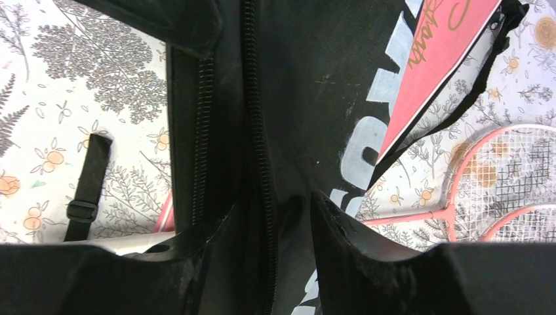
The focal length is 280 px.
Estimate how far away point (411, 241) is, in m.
0.330
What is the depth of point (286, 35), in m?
0.114
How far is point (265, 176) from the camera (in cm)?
11.7
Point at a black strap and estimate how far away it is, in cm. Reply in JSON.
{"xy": [82, 210], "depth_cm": 25.3}
